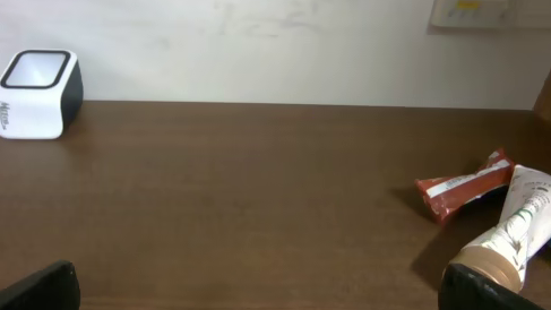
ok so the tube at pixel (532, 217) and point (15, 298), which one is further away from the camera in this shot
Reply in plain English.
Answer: The tube at pixel (532, 217) is farther.
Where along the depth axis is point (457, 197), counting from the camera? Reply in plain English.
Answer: 38.6 cm from the camera.
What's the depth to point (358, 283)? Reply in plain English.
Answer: The depth is 31.2 cm.
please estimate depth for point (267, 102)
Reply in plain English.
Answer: Roughly 63.0 cm.
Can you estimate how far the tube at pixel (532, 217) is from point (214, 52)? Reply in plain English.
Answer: About 46.0 cm, straight-line.
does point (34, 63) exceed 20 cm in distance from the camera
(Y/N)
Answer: Y
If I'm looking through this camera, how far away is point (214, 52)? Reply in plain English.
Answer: Close to 57.7 cm.
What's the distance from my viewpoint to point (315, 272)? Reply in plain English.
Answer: 31.9 cm.
